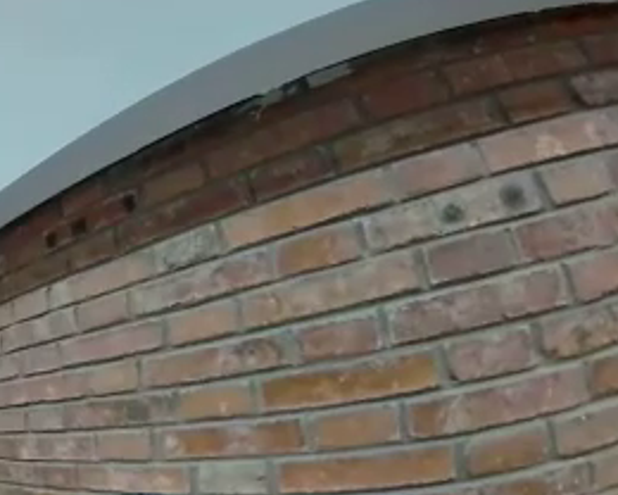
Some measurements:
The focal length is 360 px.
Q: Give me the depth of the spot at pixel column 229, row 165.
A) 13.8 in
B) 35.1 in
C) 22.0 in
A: C
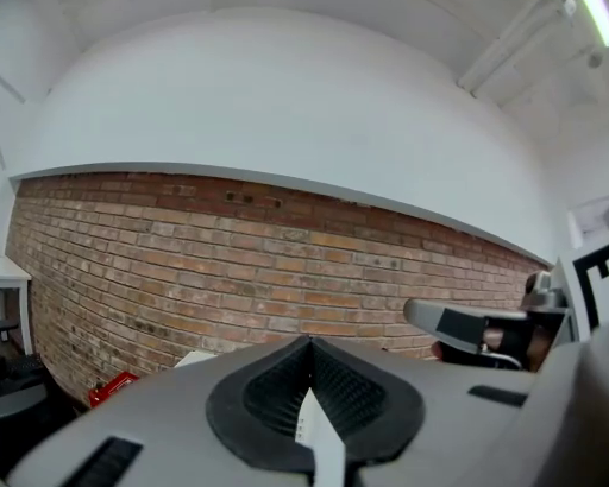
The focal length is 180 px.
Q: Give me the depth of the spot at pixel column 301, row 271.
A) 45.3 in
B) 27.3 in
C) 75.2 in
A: B
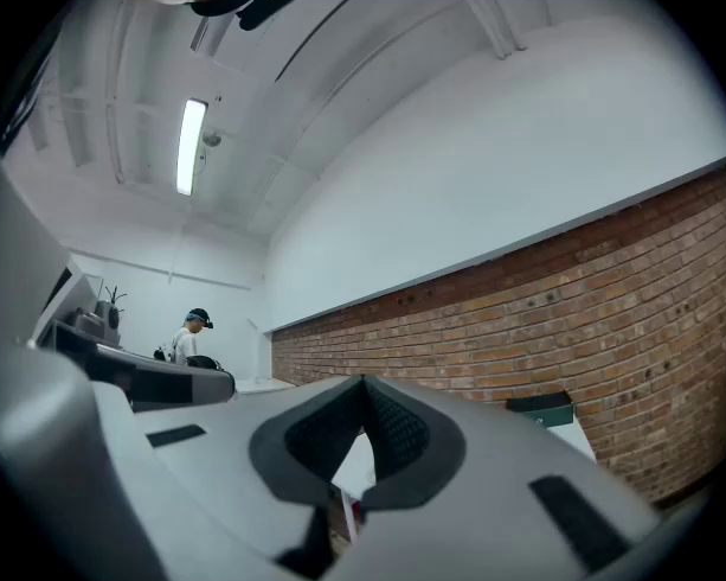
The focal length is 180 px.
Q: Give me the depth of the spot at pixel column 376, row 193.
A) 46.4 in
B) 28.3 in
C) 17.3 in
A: A
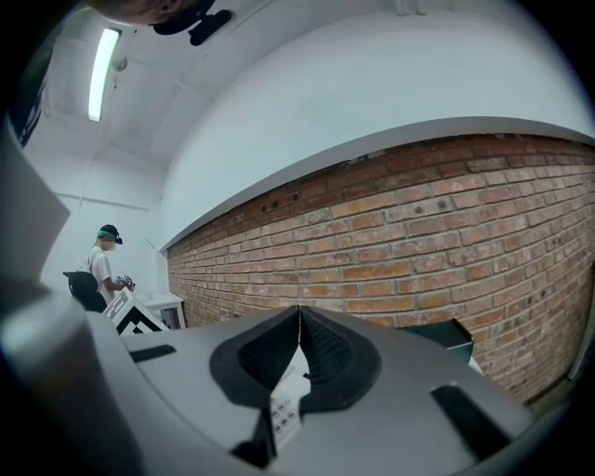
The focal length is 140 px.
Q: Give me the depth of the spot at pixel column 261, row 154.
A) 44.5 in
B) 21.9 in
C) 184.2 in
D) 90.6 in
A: B
